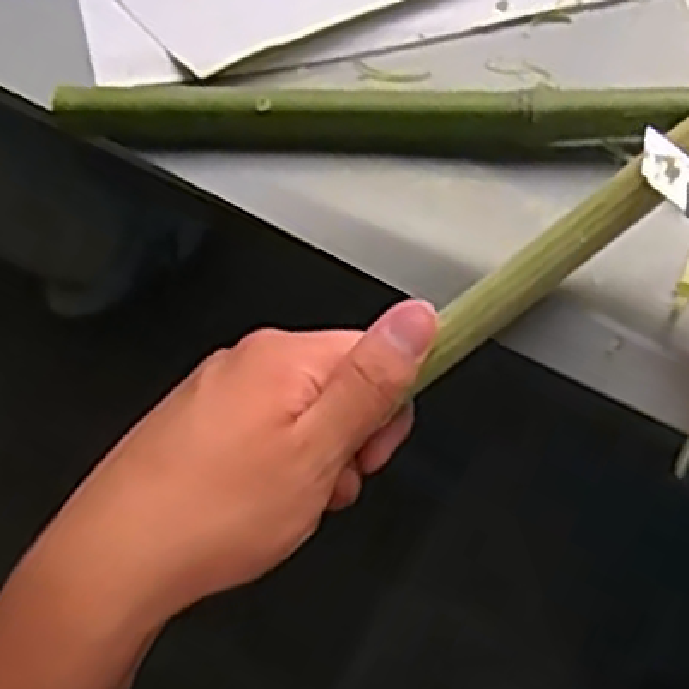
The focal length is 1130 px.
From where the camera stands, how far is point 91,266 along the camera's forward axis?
1.298m

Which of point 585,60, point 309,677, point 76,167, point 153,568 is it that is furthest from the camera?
point 76,167

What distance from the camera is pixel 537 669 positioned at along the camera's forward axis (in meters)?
0.575

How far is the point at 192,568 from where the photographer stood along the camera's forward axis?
1.092 ft

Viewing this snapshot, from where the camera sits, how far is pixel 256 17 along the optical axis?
0.492m

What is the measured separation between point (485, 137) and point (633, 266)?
0.263ft

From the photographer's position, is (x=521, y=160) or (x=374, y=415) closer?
(x=374, y=415)

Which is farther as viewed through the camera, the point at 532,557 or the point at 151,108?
the point at 532,557

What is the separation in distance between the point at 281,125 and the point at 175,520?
0.561 ft

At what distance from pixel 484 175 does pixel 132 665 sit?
0.221 meters

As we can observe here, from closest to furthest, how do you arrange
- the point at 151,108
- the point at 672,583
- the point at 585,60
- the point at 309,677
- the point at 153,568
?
the point at 153,568 → the point at 151,108 → the point at 585,60 → the point at 672,583 → the point at 309,677

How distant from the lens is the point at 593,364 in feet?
1.231

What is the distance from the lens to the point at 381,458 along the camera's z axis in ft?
1.287

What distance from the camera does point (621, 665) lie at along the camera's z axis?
566mm

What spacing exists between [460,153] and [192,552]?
0.639ft

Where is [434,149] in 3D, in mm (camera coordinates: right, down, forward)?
(35, -76, 439)

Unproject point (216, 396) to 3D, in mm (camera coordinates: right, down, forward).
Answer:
(-40, 16, 355)

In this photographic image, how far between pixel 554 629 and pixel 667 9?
30.8 cm

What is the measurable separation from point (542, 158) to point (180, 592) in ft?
0.713

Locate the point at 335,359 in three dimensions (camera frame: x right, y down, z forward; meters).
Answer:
(-0.003, 0.005, 0.380)

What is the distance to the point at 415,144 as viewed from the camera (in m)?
0.439

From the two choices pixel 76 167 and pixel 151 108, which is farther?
pixel 76 167

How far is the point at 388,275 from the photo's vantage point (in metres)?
0.396
